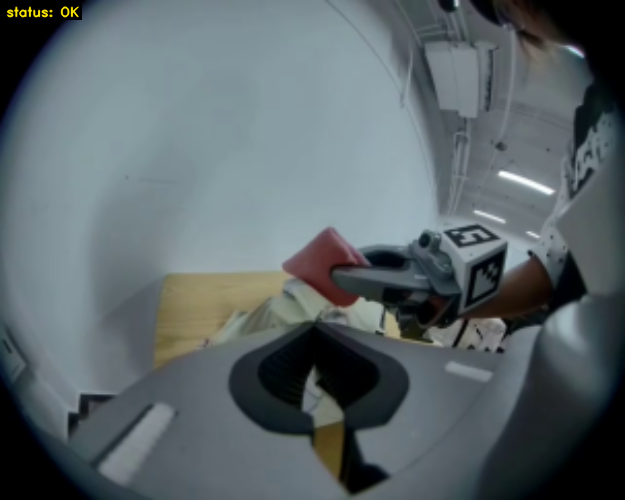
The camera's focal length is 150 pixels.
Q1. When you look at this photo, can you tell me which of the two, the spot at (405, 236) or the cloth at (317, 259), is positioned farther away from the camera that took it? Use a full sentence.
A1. From the camera's viewpoint, the farther of the spot at (405, 236) and the cloth at (317, 259) is the spot at (405, 236).

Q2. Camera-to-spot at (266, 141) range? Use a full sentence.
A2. As far as I can tell, the spot at (266, 141) is 14.7 inches from the camera.

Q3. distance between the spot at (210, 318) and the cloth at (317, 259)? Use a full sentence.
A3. The spot at (210, 318) and the cloth at (317, 259) sit about 10.8 inches from each other.

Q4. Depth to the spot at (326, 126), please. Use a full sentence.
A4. The camera sees the spot at (326, 126) at a depth of 18.9 inches.

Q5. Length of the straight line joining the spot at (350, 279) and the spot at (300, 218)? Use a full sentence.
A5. In the real scene, the spot at (350, 279) and the spot at (300, 218) are separated by 17.3 inches, point to point.

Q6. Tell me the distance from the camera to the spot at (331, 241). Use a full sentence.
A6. The distance from the camera to the spot at (331, 241) is 6.0 inches.

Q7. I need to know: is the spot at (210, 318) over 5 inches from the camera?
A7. Yes

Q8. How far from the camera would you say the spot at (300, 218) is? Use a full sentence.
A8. The estimated depth of the spot at (300, 218) from the camera is 21.8 inches.

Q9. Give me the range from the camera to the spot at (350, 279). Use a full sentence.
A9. The camera is separated from the spot at (350, 279) by 5.9 inches.

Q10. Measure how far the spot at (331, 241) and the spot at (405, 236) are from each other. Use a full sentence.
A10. The vector from the spot at (331, 241) to the spot at (405, 236) has a length of 71.2 inches.

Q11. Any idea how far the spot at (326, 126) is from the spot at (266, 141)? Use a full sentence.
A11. The Euclidean distance from the spot at (326, 126) to the spot at (266, 141) measures 10.6 inches.

